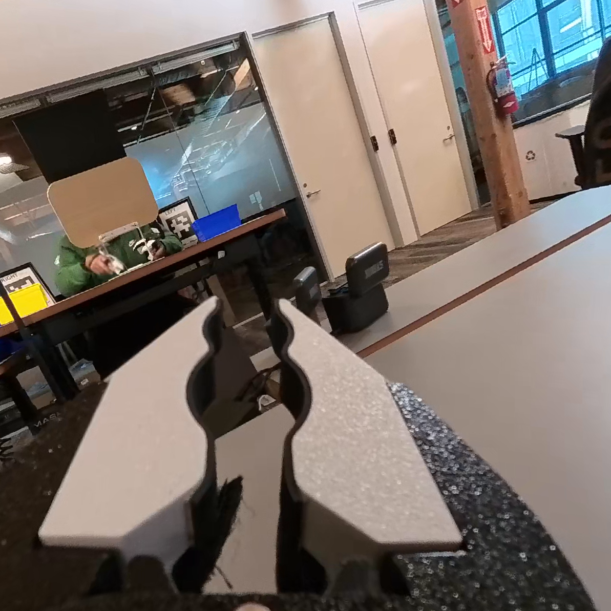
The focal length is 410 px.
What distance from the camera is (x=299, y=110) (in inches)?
168.38

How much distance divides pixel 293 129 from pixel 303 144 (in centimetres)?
17.4

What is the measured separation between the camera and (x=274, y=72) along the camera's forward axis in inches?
162.81

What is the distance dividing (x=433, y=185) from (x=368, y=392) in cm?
536.9

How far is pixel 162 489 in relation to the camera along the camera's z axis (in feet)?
0.213

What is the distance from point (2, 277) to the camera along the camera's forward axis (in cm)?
207.4

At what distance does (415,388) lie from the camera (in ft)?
1.114

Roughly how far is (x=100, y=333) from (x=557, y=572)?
75.33 inches

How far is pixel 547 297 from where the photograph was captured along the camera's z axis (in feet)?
1.414

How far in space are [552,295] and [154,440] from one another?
0.441m

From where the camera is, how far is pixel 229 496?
273 millimetres

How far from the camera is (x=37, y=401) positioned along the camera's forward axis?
10.515 feet

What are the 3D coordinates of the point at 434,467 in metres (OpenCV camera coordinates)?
(0.023, 0.030, 0.077)

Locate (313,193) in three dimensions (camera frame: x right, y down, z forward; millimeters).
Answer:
(29, -1110, 4395)
